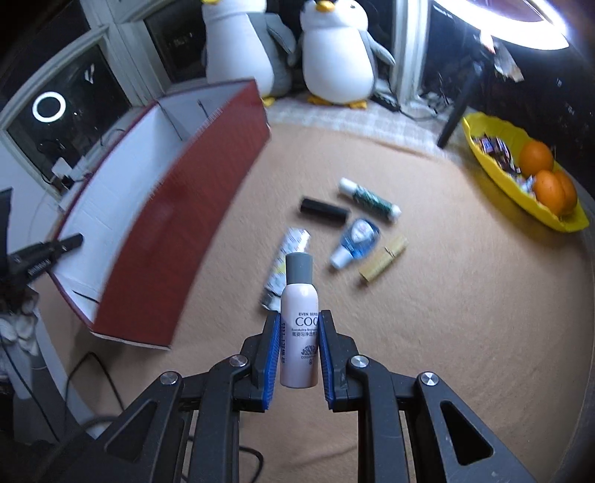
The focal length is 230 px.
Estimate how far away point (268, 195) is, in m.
0.259
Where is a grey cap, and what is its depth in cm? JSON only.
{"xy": [298, 263], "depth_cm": 11.9}
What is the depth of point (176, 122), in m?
0.303
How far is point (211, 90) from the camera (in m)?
0.237
